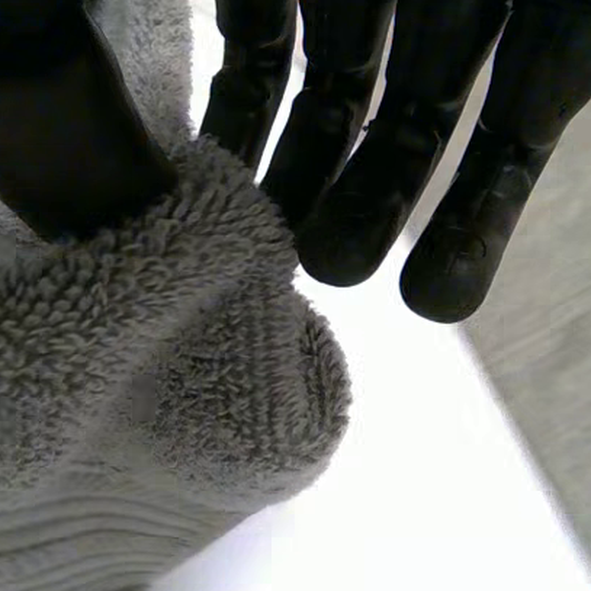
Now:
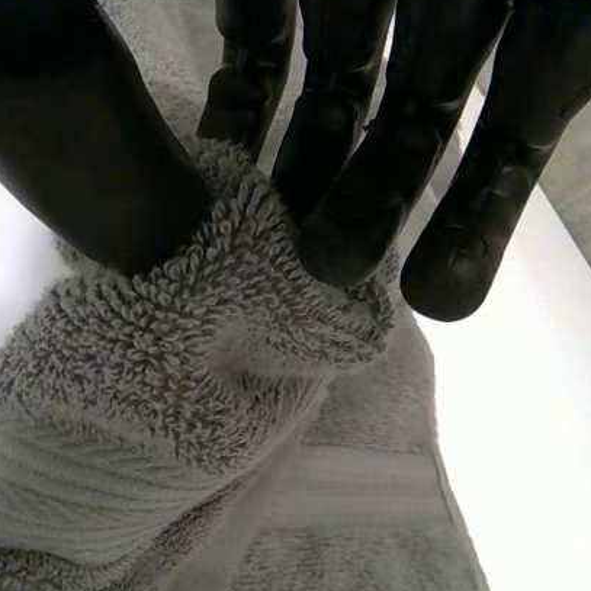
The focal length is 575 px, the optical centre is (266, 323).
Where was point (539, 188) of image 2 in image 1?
[467, 345]
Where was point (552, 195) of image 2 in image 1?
[479, 353]
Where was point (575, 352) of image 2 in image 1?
[485, 525]
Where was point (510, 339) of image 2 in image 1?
[412, 519]
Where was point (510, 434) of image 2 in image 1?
out of view
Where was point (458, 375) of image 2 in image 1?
[348, 567]
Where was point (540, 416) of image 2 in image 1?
out of view
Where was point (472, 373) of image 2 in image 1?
[364, 564]
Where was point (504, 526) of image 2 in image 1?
out of view
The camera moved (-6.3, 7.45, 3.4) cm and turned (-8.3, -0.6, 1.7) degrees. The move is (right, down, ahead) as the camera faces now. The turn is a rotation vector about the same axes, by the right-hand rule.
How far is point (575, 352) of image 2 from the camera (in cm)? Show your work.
Match in image 1: (485, 525)
Lens distortion: small
Corrected for the turn = (485, 525) rotated by (8.3, 0.6, -1.7) degrees = (488, 430)
Disparity in x = 488 - 575 = -87 px
Pixels from centre = 488 - 266 = 222 px
Depth = (focal length · move right - pixels from centre · move ahead) / disparity = (575 · (-6.3) - 222 · 3.4) / (-87) = (-3622.5 - 754.8) / (-87) = -4377.3 / (-87) = 50.3 cm
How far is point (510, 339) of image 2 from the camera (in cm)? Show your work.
Match in image 1: (412, 519)
Lens distortion: small
Corrected for the turn = (412, 519) rotated by (8.3, 0.6, -1.7) degrees = (417, 426)
Disparity in x = 417 - 510 = -93 px
Pixels from centre = 417 - 266 = 151 px
Depth = (focal length · move right - pixels from centre · move ahead) / disparity = (575 · (-6.3) - 151 · 3.4) / (-93) = (-3622.5 - 513.4) / (-93) = -4135.9 / (-93) = 44.5 cm
